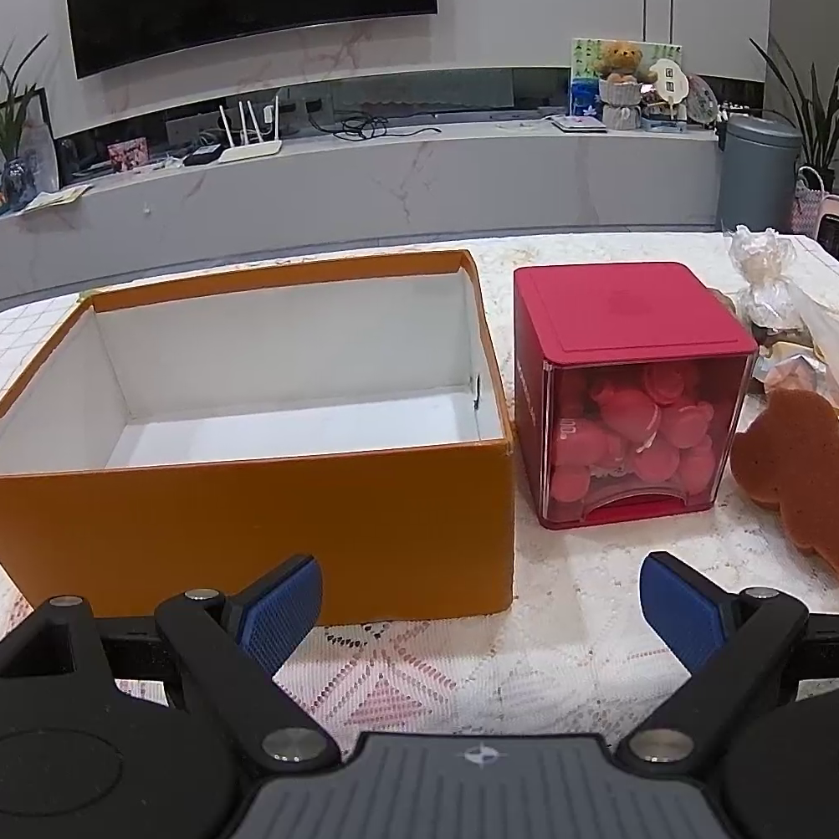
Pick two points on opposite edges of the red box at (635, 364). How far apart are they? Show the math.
Actual size ≈ 15.8 cm
Edges: (631, 263), (642, 518)
Size in the image = sqrt((642 - 631)^2 + (518 - 263)^2) = 255 px
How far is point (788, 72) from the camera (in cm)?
179.2
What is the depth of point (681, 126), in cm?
178.0
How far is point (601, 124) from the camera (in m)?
1.80
